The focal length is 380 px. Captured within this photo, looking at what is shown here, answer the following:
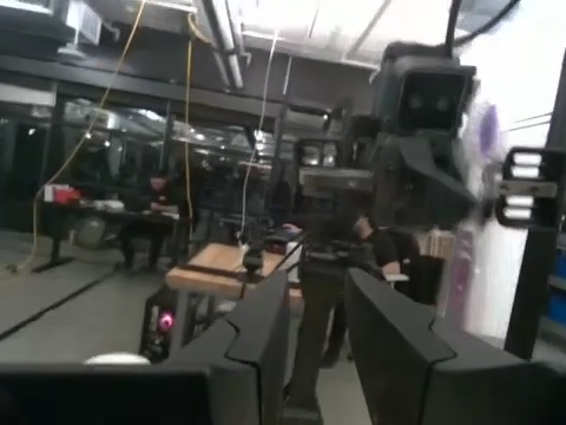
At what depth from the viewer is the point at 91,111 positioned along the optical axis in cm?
440.7

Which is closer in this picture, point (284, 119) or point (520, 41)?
point (520, 41)

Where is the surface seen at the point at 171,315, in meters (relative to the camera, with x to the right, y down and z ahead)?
(-0.696, 0.644, 2.380)

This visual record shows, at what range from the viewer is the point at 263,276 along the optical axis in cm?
198.5

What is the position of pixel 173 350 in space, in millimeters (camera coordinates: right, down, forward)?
(-559, 704, 1949)

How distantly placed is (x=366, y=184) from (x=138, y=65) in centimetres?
483.4

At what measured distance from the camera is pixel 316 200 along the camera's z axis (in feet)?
0.882

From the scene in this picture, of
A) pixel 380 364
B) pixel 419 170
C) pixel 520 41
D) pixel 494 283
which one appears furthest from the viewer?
pixel 494 283

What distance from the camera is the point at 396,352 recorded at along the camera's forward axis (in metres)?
0.069

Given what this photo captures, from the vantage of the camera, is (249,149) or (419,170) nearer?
(419,170)

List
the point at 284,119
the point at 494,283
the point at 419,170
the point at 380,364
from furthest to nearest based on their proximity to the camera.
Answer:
the point at 284,119
the point at 494,283
the point at 419,170
the point at 380,364

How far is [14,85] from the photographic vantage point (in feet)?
13.938

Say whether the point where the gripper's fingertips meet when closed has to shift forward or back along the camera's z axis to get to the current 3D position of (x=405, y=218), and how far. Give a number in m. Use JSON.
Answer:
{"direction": "forward", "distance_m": 0.122}

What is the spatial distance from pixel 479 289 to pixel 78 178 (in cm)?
479.6

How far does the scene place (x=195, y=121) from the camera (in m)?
4.675

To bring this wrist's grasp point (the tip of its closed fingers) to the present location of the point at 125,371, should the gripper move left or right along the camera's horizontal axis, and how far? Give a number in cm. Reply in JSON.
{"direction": "left", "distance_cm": 2.5}

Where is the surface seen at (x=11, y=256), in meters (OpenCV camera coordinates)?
(-3.059, 0.498, 4.274)

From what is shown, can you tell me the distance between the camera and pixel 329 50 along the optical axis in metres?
4.538

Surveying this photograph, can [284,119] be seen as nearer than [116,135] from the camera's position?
No

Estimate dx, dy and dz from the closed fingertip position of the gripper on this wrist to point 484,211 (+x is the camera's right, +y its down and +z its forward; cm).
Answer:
(8.3, -2.0, 6.7)

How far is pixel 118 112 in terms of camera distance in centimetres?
445.7

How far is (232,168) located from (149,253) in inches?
54.82

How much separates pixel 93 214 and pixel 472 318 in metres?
4.393

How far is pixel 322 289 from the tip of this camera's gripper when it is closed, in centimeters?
49.4

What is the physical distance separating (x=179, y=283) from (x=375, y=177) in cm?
175.6

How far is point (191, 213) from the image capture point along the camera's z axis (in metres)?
4.223

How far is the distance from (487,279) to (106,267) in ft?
14.449
